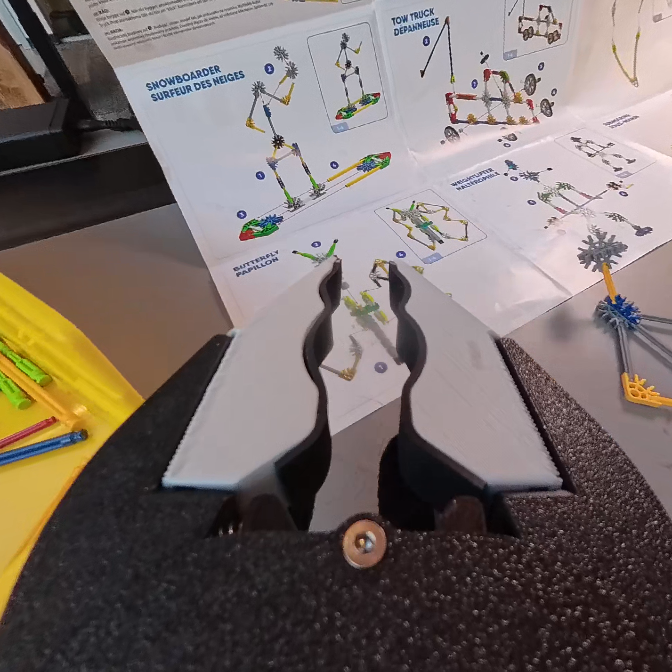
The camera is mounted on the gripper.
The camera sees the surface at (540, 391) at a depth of 3.1 in.
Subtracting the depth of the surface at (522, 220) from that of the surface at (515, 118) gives 2.5 in.
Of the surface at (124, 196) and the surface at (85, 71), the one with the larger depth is the surface at (85, 71).
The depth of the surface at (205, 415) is 3.1 in.
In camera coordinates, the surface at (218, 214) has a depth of 10.7 in.
